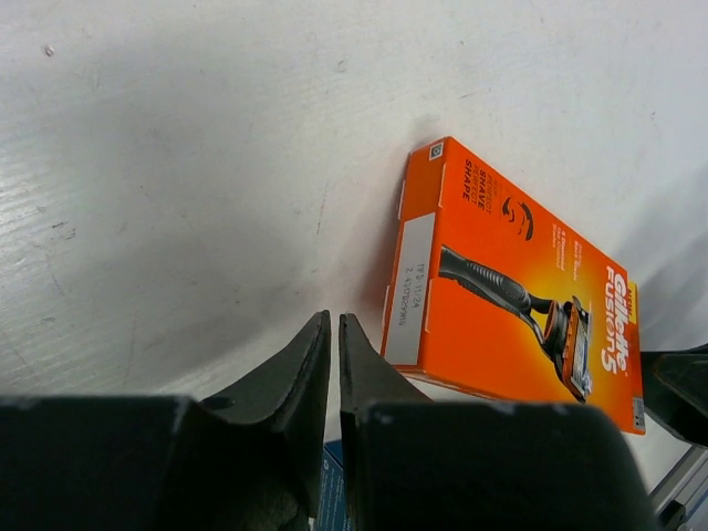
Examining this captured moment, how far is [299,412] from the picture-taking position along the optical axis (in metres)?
0.08

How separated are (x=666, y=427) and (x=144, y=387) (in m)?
0.35

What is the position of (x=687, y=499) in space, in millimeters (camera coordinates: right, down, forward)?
(360, 245, 462)

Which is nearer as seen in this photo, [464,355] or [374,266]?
[464,355]

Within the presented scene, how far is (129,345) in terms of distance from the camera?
154 mm

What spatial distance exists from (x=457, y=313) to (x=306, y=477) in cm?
9.3

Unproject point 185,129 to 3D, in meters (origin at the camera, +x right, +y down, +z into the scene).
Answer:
(-0.058, -0.049, 0.151)

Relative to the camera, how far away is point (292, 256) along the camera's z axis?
0.589ft

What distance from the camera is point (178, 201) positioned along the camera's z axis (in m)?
0.15

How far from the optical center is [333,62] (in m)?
0.17

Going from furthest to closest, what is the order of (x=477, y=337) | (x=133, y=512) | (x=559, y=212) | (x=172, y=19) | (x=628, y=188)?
(x=628, y=188), (x=559, y=212), (x=477, y=337), (x=172, y=19), (x=133, y=512)

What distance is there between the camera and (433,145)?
0.19 meters

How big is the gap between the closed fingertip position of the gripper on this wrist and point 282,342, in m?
0.04

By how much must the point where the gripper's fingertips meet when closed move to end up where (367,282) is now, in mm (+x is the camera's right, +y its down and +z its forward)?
(12, -12, 51)

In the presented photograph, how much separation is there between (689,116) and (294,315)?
0.34m

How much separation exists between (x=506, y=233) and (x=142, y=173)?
0.15 m

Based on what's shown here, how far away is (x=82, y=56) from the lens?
0.434ft

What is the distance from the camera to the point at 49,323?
0.461 ft

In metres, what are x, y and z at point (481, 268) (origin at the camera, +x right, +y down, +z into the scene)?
(0.053, -0.001, 0.179)

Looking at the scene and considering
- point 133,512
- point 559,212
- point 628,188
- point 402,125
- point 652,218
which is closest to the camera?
point 133,512

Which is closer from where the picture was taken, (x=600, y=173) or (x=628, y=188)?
(x=600, y=173)

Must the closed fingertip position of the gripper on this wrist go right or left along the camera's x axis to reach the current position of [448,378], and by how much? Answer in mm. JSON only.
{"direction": "right", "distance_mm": 40}

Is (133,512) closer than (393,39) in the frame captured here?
Yes

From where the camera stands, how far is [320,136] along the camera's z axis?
17.6 centimetres

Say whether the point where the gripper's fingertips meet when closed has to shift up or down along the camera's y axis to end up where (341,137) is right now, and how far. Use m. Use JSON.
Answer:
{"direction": "up", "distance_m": 0.072}

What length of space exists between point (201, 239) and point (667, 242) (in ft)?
1.17

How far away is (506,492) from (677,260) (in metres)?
0.42
